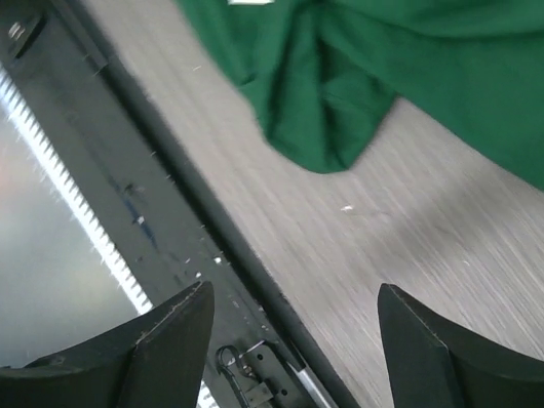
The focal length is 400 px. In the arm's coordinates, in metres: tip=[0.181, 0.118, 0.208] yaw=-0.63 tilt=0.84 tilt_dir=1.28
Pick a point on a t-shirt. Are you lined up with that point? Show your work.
T-shirt: at (523, 77)
Where the gripper would land if it went straight down: (379, 246)
Gap right in the picture ≈ 0.098 m
Gap up in the picture ≈ 0.121 m
Picture right, in the arm's axes = (cos(yaw), sin(yaw)) = (cos(-0.63), sin(-0.63)) = (0.808, -0.589)
Picture up, in the arm's axes = (-sin(yaw), cos(yaw)) = (0.589, 0.808)
Move = gap right · picture right + gap up · picture up = 0.098 · (0.808, -0.589) + 0.121 · (0.589, 0.808) = (0.150, 0.040) m
New position = tip + move = (0.181, 0.118) + (0.150, 0.040) = (0.331, 0.158) m
Distance to move = √(0.150² + 0.040²) = 0.155 m
Lined up (within 0.02 m)? 0.155 ≥ 0.02, so no
